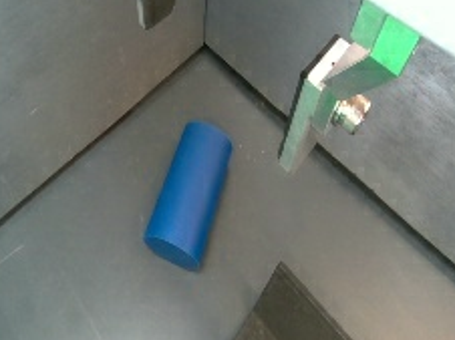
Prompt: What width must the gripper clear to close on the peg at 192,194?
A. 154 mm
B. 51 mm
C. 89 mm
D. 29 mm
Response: B.

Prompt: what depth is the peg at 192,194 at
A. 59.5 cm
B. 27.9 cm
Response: B.

